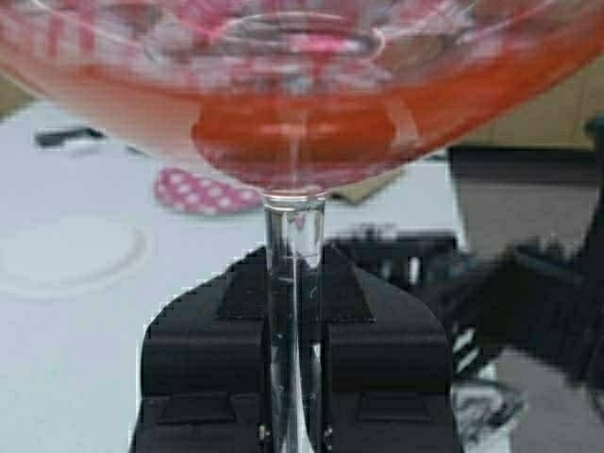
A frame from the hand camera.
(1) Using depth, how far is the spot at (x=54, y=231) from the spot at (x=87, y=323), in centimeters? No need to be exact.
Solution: 23
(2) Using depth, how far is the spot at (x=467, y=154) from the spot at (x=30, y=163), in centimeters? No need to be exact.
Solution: 294
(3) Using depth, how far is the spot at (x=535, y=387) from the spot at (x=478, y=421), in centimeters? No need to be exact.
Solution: 145
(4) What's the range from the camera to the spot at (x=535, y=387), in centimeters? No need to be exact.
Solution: 187
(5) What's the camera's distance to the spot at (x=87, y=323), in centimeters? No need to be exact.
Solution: 68
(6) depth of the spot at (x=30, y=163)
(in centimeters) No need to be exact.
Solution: 109
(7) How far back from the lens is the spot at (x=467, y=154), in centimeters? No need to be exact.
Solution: 363
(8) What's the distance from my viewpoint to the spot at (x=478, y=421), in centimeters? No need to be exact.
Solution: 55
